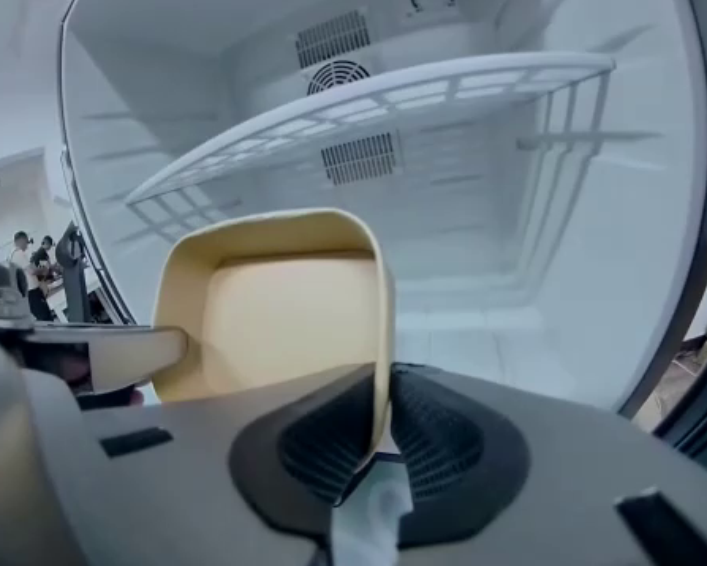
The spot at (344, 245) appears at a camera distance of 13.9 cm.
Comparing the spot at (212, 277) with the spot at (484, 199), the nearer to the camera is the spot at (212, 277).
The camera's distance to the spot at (190, 343) comes out to 17.0 cm.
The camera is separated from the spot at (541, 310) by 18.6 cm.
In terms of distance to the camera, between the spot at (505, 199) and the spot at (431, 76) the larger belongs to the spot at (505, 199).
The 3D distance between the spot at (190, 343) and the spot at (484, 199) comes to 31.5 cm.
